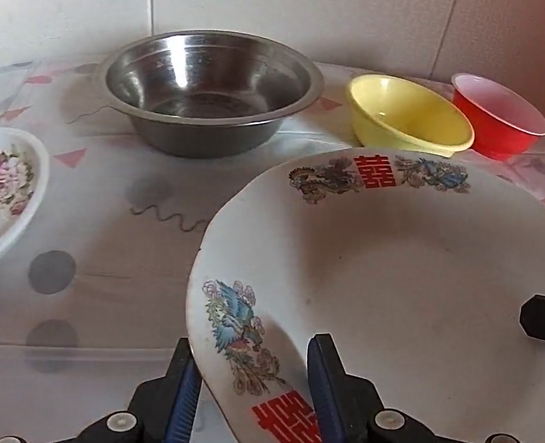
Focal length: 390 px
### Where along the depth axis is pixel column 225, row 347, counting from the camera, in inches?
Approx. 4.4 in

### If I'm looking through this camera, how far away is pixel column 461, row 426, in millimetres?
Approx. 124 mm

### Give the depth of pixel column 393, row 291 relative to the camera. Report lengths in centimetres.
Approx. 16.6 cm

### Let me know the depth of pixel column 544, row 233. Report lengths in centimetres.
Approx. 17.0 cm

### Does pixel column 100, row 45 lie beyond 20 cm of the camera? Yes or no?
Yes

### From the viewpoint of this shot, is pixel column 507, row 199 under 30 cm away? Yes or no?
Yes

